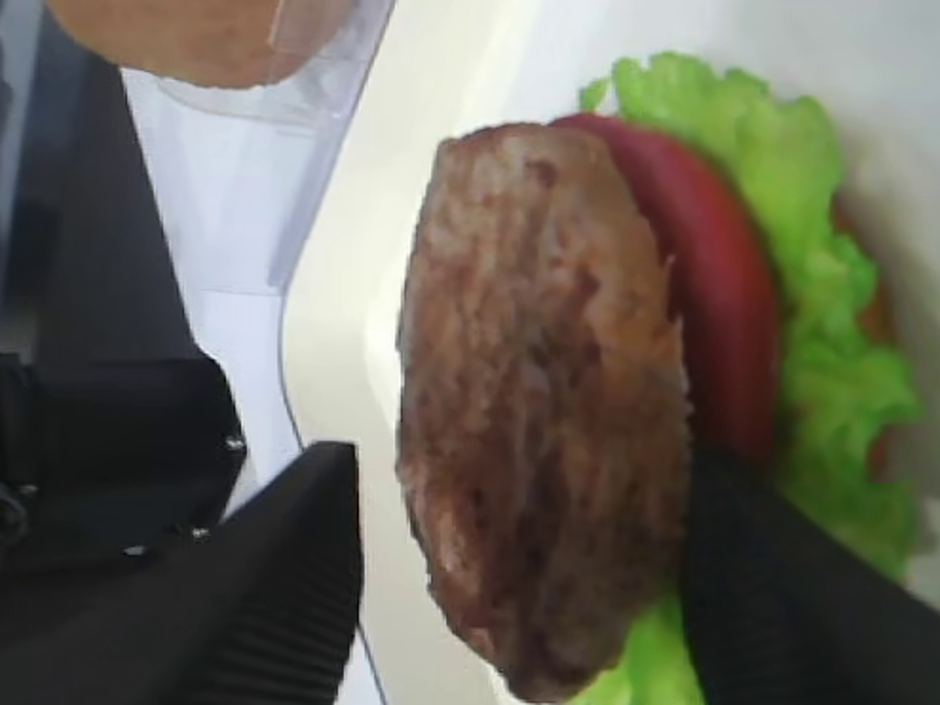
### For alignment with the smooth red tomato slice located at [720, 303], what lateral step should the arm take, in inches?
With respect to the gripper tips, the lateral displacement of the smooth red tomato slice located at [720, 303] is 1.1 in right.

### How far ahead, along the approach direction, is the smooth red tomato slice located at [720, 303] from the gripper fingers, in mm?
The forward distance from the fingertips along the gripper's axis to the smooth red tomato slice located at [720, 303] is 17 mm.

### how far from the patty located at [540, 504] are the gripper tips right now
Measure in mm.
The separation between the fingertips and the patty located at [540, 504] measures 5 mm.

